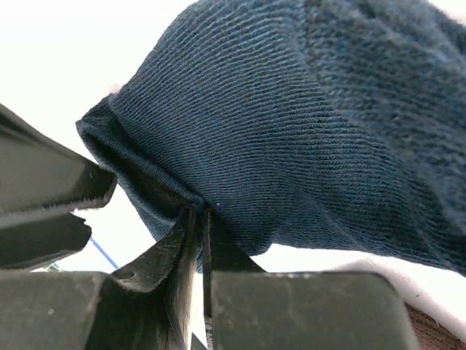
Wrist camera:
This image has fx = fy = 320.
**Question:** Hey, is the fabric at 293,107 within 4cm of your fingertips right now?
[1] Yes
[2] No
**Answer:** [2] No

